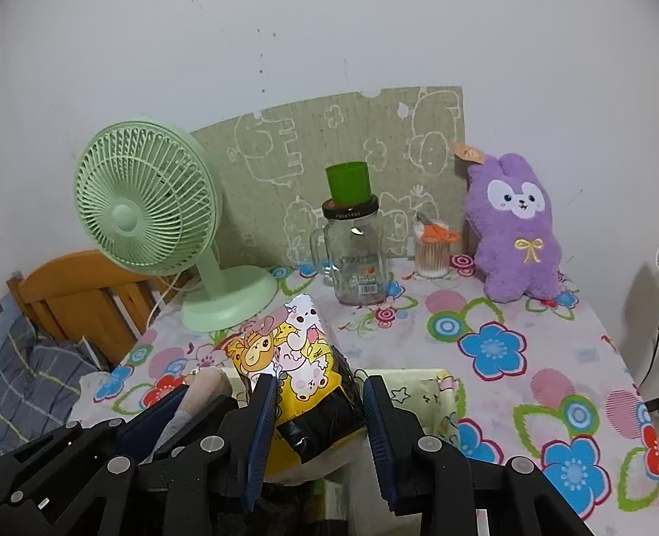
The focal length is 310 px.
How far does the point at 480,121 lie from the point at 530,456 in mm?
446

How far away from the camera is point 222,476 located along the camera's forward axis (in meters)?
0.062

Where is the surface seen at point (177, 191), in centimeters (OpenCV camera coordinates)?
(-16.4, -8.7, 30.6)

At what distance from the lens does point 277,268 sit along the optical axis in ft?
1.897

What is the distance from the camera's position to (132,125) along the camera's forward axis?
0.886 feet

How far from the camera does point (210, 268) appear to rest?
1.529ft

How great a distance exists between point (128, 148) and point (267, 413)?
329mm

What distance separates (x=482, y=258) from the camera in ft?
1.294

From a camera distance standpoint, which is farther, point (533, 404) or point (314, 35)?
point (314, 35)

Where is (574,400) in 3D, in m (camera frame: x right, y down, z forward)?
(0.248, 0.121, 0.221)

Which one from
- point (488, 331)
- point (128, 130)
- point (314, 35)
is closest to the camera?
point (128, 130)

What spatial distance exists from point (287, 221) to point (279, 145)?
134mm

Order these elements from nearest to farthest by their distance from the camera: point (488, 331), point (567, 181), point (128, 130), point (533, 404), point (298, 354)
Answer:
point (298, 354), point (533, 404), point (128, 130), point (488, 331), point (567, 181)

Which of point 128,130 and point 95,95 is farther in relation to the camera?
point 95,95

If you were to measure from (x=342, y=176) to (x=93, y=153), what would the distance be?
0.306m

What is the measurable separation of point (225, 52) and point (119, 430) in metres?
0.528

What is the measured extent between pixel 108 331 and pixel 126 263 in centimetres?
56.3

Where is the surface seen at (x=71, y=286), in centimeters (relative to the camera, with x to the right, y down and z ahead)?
(-73.7, 2.6, 67.4)

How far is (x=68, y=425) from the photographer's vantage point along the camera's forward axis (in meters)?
0.094

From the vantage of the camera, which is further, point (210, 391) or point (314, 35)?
point (314, 35)

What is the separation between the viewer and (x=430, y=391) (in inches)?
7.40

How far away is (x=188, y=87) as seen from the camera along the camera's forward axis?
43.8 cm

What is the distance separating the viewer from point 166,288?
61.0cm
